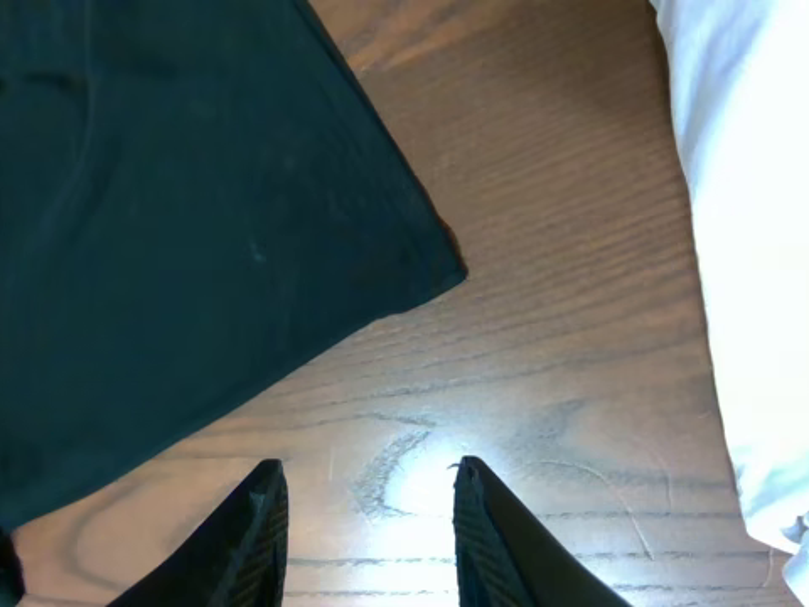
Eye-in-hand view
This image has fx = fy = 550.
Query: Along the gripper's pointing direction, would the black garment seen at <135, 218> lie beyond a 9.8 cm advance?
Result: yes
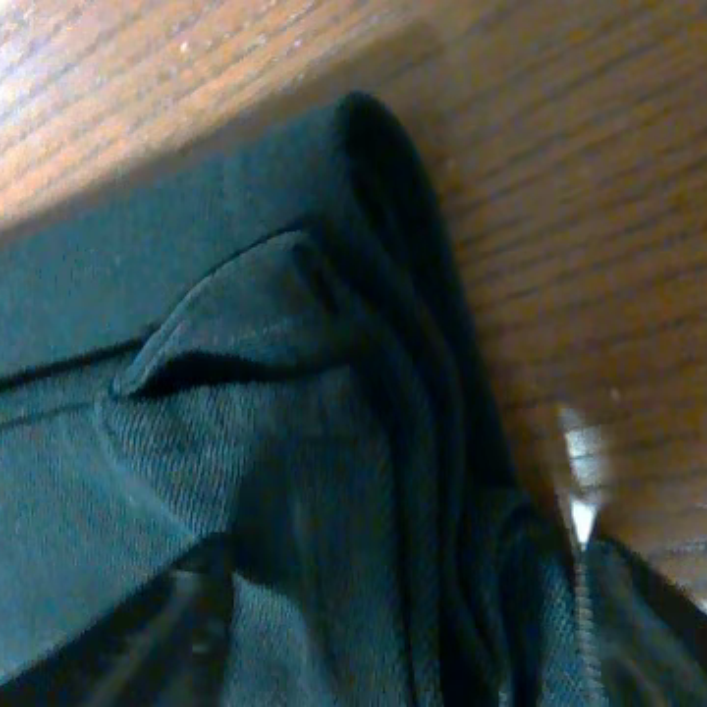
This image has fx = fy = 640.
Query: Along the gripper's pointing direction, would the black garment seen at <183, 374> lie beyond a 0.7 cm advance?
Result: yes
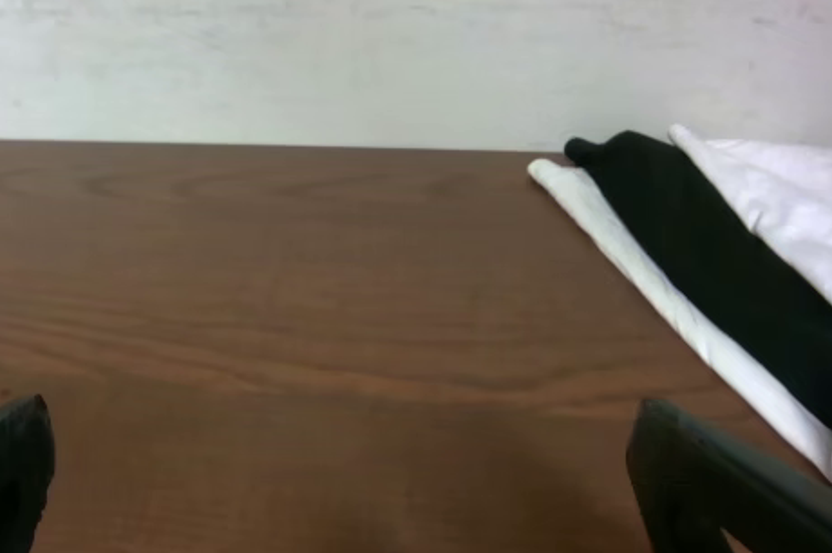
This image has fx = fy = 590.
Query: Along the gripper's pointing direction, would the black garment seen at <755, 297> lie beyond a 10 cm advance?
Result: yes
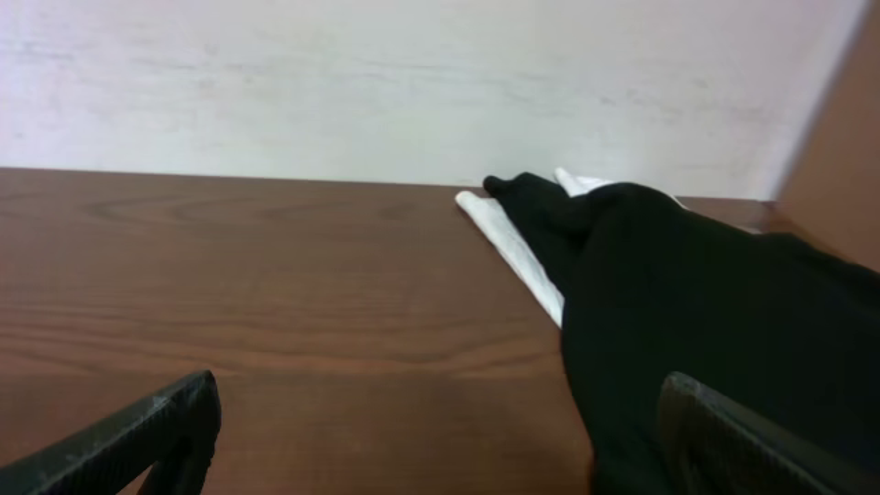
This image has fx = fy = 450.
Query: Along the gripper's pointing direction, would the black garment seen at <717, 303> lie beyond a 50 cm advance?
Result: no
